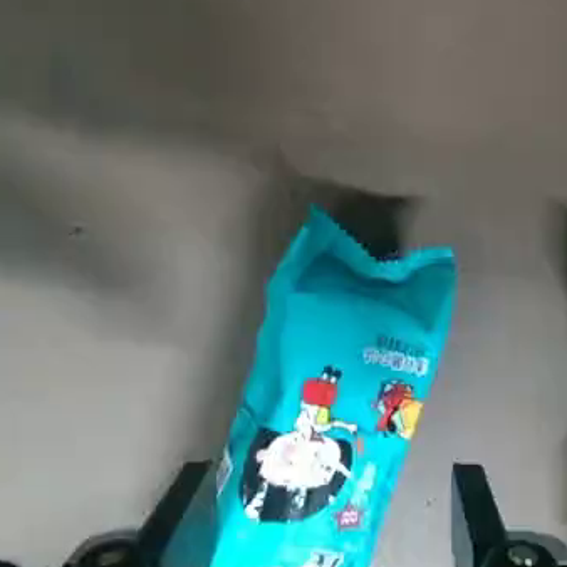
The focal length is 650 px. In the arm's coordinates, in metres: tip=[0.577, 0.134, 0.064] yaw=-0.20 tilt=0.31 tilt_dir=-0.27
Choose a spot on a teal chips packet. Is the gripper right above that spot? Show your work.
Teal chips packet: at (329, 443)
Going straight down, the gripper lands at: (325, 465)
Error right in the image ≈ 0.002 m
Error up in the image ≈ 0.005 m
Image right, in the arm's axes = (cos(yaw), sin(yaw)) = (cos(-0.20), sin(-0.20)) = (0.980, -0.199)
Image up, in the arm's axes = (-sin(yaw), cos(yaw)) = (0.199, 0.980)
Move = error right × image right + error up × image up = 0.002 × (0.980, -0.199) + 0.005 × (0.199, 0.980) = (0.003, 0.005) m
New position = tip + move = (0.577, 0.134) + (0.003, 0.005) = (0.580, 0.139) m
Length of the move = √(0.003² + 0.005²) = 0.006 m
Lined up (within 0.02 m)? 0.006 < 0.02, so yes
